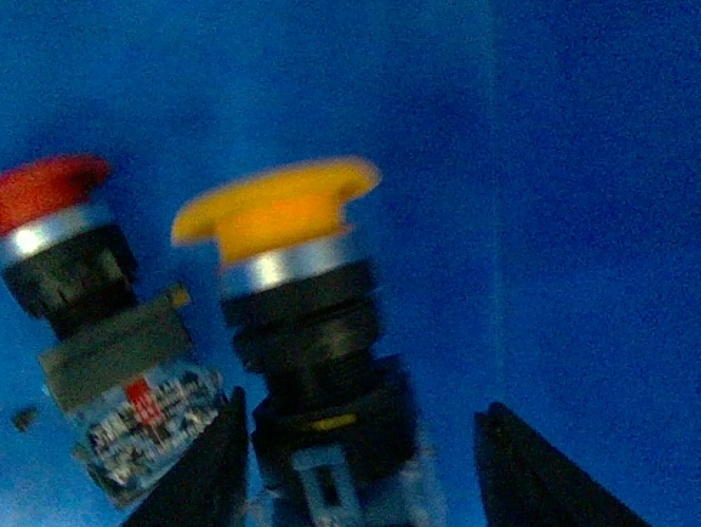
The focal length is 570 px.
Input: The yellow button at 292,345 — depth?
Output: From the look of it, the yellow button at 292,345 is 9.6 cm from the camera.
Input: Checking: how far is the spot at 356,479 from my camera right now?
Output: From the look of it, the spot at 356,479 is 9.4 cm from the camera.
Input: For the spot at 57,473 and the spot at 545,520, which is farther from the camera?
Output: Between the spot at 57,473 and the spot at 545,520, the object deeper in the scene is the spot at 57,473.
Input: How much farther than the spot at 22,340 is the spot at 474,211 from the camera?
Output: The depth of the spot at 474,211 exceeds that of the spot at 22,340 by 6.1 cm.
